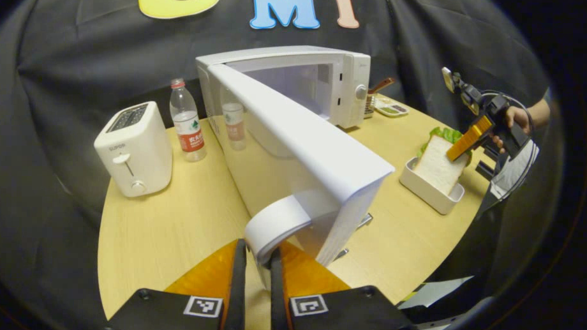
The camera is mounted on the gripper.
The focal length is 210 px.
More than 23 centimeters between the camera and point [404, 156]?
Answer:
yes
Which one's further back, point [104, 99] or point [171, 236]?
Answer:
point [104, 99]
Say how far point [171, 236] is from point [404, 156]. (in centimeters)
Answer:
59.8 centimeters
Point [104, 99] and point [162, 27]: distance? (in centimeters)
Answer:
34.1 centimeters
please estimate depth for point [282, 270]
(in centimeters)
Answer:
10.1 centimeters
